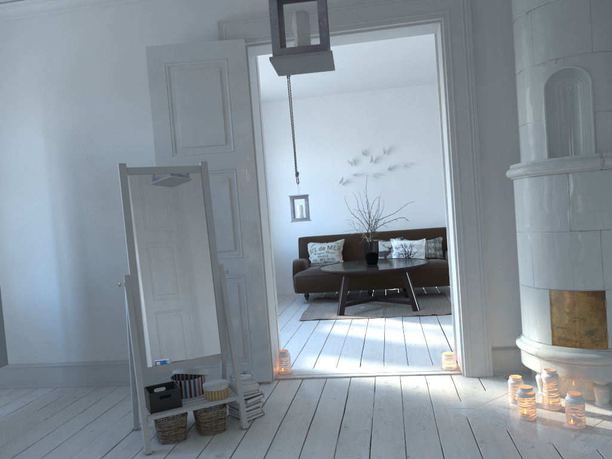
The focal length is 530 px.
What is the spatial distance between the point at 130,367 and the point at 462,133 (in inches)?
96.5

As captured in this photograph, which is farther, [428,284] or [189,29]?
[428,284]

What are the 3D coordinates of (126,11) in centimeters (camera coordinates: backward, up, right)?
(-375, 161, -127)

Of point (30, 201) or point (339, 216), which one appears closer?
point (30, 201)

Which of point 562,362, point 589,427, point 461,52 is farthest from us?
point 461,52

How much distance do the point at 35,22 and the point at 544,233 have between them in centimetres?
375

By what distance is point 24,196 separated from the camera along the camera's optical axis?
13.0ft

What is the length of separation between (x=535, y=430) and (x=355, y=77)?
5.05m

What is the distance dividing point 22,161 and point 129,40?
47.3 inches

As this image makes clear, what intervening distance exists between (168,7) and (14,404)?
9.66 ft

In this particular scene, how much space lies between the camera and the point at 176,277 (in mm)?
2925

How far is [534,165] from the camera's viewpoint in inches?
114

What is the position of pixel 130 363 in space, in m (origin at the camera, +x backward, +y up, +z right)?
(-2.90, -0.68, -0.96)

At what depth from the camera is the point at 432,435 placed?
2640mm

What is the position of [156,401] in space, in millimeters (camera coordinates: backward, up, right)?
(-2751, -841, -777)

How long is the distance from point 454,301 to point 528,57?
1631 millimetres

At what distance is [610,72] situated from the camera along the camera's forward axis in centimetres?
278

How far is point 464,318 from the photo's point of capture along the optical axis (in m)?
3.47

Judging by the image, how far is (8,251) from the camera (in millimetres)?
3999

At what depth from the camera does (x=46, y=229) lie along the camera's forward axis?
3939 millimetres

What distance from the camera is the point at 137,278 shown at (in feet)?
9.26

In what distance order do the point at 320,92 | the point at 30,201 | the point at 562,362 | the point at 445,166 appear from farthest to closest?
the point at 320,92, the point at 30,201, the point at 445,166, the point at 562,362

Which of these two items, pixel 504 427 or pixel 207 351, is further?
pixel 207 351
